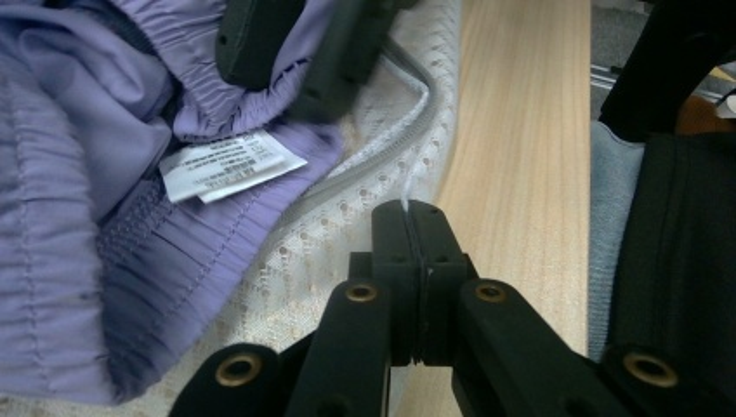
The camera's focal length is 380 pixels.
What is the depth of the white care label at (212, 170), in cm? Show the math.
True size ~ 3.2 cm
Edge pixels: (165, 183), (289, 150)
Size in the image = sqrt((289 - 165)**2 + (183 - 150)**2) = 128 px
Depth = focal length * true size / size in the image = 380 * 3.2 / 128 = 9.5 cm
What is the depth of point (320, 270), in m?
0.096
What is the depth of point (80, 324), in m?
0.070
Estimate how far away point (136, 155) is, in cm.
9.3
